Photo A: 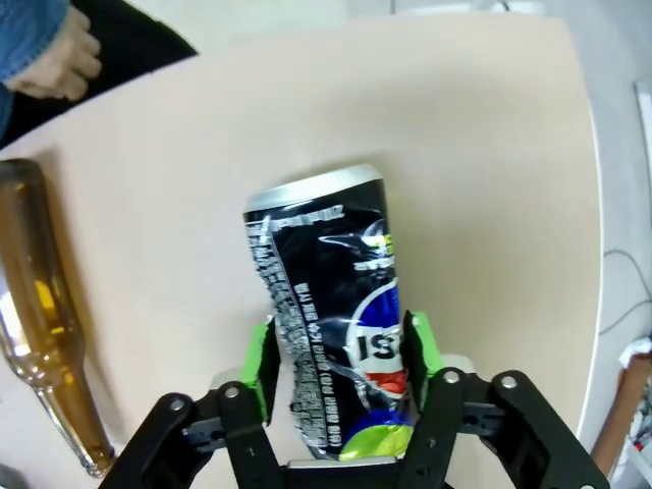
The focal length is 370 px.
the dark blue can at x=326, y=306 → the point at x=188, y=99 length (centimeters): 13.0
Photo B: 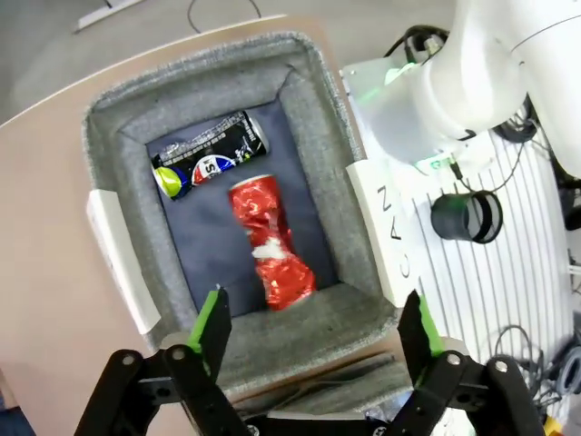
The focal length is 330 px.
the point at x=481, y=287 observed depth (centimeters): 47.1
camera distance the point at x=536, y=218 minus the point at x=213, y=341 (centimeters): 37.6
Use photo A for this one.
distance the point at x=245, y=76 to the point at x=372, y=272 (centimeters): 11.6
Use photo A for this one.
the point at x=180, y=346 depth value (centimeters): 19.4
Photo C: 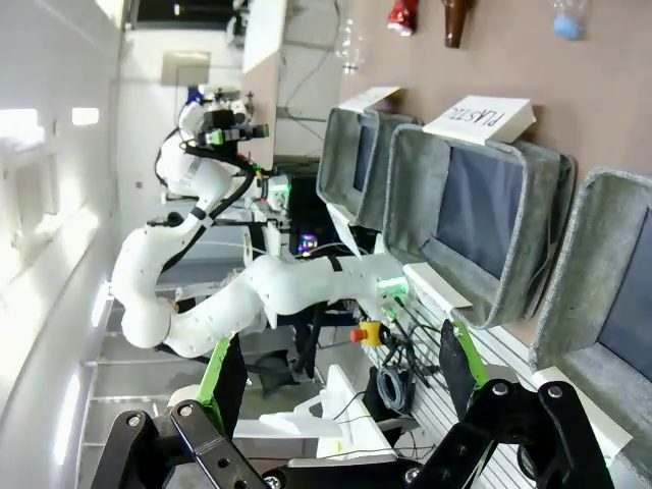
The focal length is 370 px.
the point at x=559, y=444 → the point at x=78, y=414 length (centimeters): 323.3
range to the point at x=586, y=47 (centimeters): 30.8
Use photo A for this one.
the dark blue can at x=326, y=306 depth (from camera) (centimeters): 11.8
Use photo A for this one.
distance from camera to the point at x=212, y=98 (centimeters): 16.8
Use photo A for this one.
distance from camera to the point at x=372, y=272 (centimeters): 11.4
